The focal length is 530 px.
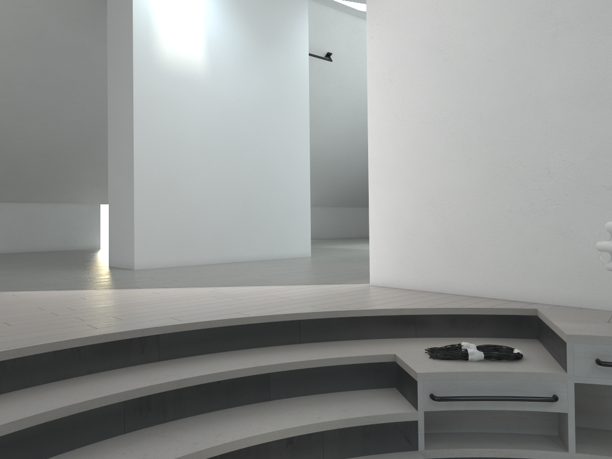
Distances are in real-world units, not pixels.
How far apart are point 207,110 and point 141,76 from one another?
0.90 metres

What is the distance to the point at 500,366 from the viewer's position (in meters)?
2.46

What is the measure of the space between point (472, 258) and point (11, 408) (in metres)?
2.74

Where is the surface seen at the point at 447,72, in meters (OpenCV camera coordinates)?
(0.99, -0.98, 3.68)

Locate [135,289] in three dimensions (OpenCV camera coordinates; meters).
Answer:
(-1.31, 0.59, 4.09)

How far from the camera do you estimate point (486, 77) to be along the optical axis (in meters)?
3.47

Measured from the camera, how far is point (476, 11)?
352cm

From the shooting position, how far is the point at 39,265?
6.56 metres

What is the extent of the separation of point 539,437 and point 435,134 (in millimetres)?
2049

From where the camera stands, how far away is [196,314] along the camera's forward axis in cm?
295

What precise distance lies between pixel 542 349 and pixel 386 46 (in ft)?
8.08

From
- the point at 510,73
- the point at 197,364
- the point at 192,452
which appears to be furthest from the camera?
the point at 510,73

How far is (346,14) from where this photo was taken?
30.5 ft

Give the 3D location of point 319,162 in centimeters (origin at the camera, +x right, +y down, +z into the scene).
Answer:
(33, -124, 1294)

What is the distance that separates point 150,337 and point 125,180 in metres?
3.75

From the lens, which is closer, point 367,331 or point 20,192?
point 367,331

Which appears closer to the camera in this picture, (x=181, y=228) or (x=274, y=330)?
(x=274, y=330)

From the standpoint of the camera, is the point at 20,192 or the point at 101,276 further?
the point at 20,192

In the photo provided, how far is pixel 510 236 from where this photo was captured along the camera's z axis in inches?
132

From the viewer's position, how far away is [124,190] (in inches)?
237

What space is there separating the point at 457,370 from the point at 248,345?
3.59 feet

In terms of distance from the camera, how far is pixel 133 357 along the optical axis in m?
2.54

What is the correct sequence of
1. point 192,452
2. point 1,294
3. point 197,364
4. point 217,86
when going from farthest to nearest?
1. point 217,86
2. point 1,294
3. point 197,364
4. point 192,452
